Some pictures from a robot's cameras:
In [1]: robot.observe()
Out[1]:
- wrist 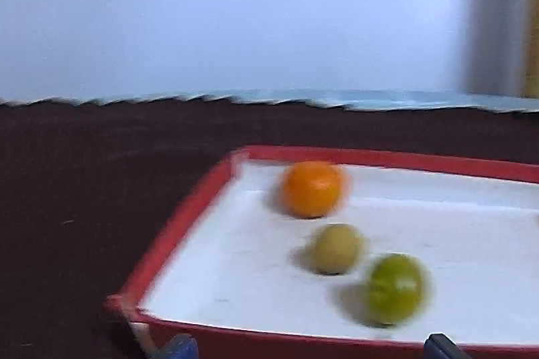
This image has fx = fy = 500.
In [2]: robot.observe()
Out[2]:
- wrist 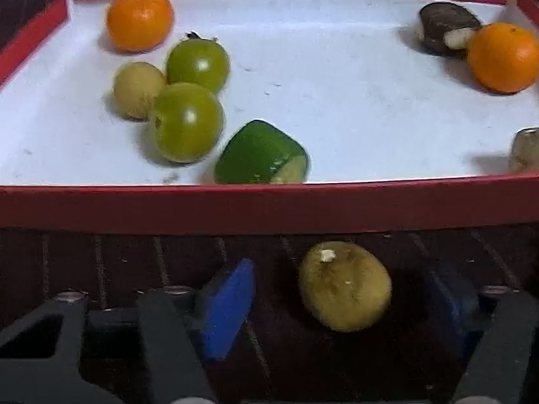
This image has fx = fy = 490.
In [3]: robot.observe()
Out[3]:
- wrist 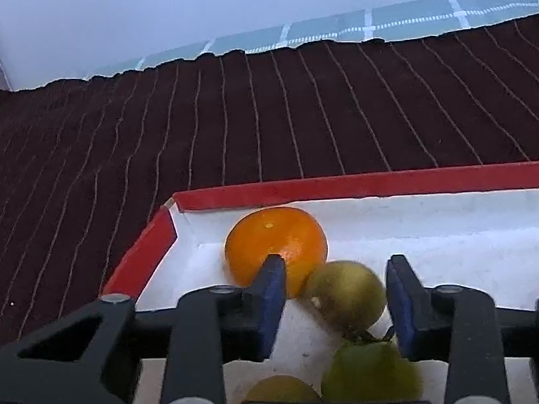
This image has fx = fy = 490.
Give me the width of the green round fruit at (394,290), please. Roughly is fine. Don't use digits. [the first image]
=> thirty-one millimetres
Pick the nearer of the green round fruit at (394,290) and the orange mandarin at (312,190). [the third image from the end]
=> the green round fruit
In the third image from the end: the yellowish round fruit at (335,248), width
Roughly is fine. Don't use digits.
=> thirty-one millimetres
